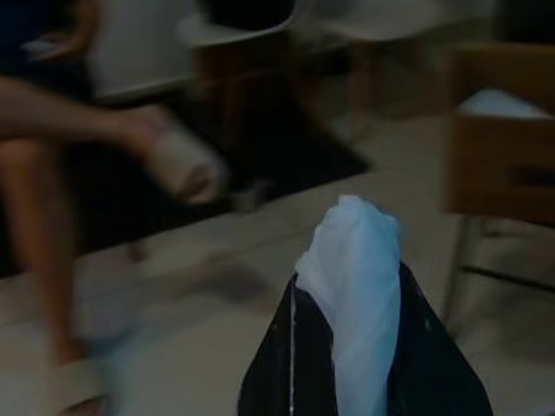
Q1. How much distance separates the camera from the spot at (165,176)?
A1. Estimated at 1.09 m.

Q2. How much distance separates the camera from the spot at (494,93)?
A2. Approximately 0.96 m.

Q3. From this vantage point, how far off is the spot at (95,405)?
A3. Looks like 1.11 m.

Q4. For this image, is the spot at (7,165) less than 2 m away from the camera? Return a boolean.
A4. True

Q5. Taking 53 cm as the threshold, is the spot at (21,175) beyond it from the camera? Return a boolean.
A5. True

